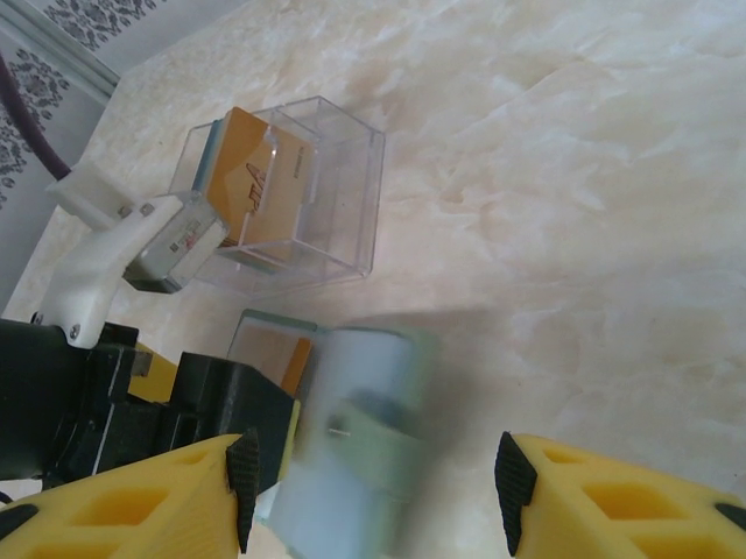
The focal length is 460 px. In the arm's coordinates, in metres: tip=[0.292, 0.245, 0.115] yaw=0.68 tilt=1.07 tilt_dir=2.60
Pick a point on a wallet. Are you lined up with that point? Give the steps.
Wallet: at (373, 466)
Where the gripper would land if it went straight down: (526, 495)
Error right in the picture ≈ -0.051 m
Error up in the picture ≈ 0.012 m
Picture right, in the arm's axes = (cos(yaw), sin(yaw)) = (cos(0.68), sin(0.68)) = (0.778, 0.629)
Picture up, in the arm's axes = (-sin(yaw), cos(yaw)) = (-0.629, 0.778)
Move = error right · picture right + error up · picture up = -0.051 · (0.778, 0.629) + 0.012 · (-0.629, 0.778) = (-0.047, -0.023) m
Target = tip + move = (0.292, 0.245) + (-0.047, -0.023) = (0.245, 0.222) m
Distance to move = √((-0.047)² + (-0.023)²) = 0.052 m
Lined up (within 0.02 m)? 0.052 ≥ 0.02, so no
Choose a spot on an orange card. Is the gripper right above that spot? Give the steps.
Orange card: at (278, 356)
Where the gripper would land if it went straight down: (526, 495)
Error right in the picture ≈ -0.114 m
Error up in the picture ≈ 0.073 m
Picture right, in the arm's axes = (cos(yaw), sin(yaw)) = (cos(0.68), sin(0.68)) = (0.778, 0.629)
Picture up, in the arm's axes = (-sin(yaw), cos(yaw)) = (-0.629, 0.778)
Move = error right · picture right + error up · picture up = -0.114 · (0.778, 0.629) + 0.073 · (-0.629, 0.778) = (-0.135, -0.015) m
Target = tip + move = (0.292, 0.245) + (-0.135, -0.015) = (0.157, 0.230) m
Distance to move = √((-0.135)² + (-0.015)²) = 0.136 m
Lined up (within 0.02 m)? 0.136 ≥ 0.02, so no
